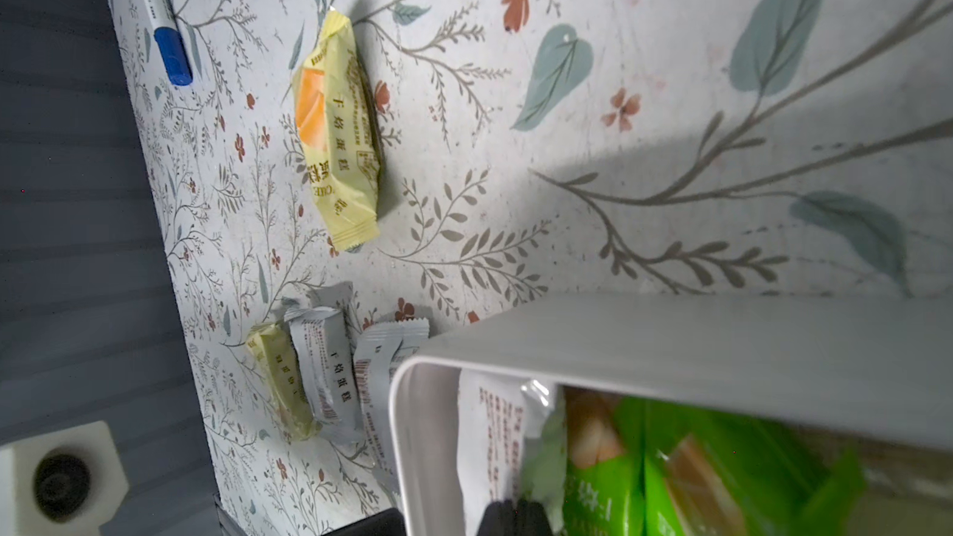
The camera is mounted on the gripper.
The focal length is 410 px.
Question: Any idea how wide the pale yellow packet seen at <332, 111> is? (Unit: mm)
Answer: 35 millimeters

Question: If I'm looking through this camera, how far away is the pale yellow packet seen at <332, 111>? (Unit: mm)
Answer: 173 millimeters

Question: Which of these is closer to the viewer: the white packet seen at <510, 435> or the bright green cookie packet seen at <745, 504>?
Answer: The bright green cookie packet

